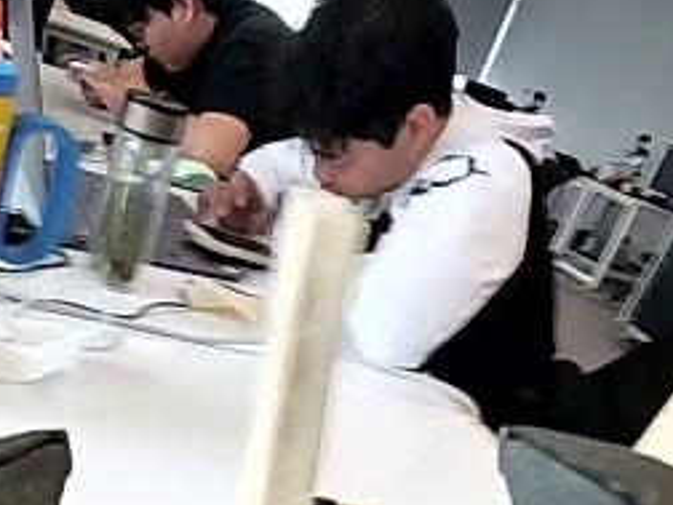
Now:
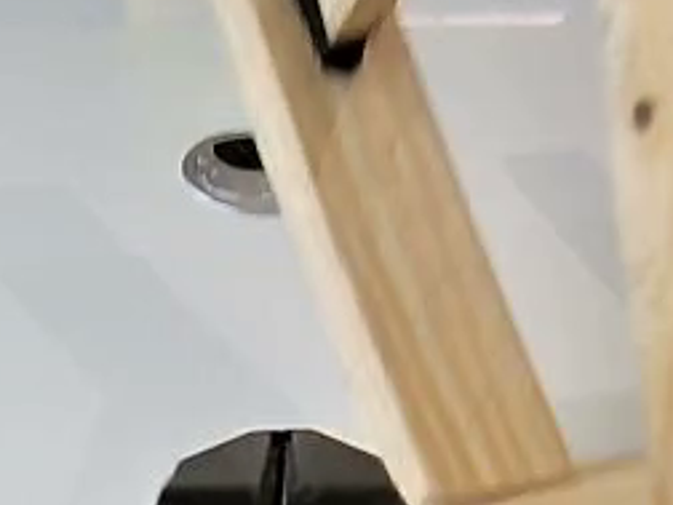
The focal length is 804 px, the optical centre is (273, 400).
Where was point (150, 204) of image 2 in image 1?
out of view
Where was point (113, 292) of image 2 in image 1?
out of view
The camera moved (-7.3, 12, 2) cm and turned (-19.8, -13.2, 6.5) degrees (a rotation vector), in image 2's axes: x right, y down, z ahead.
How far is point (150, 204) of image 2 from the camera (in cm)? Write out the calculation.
Match in image 1: out of view, so can't triangulate
Estimated depth: about 30.4 cm
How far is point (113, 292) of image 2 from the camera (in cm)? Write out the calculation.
Match in image 1: out of view, so can't triangulate
Estimated depth: about 26.6 cm
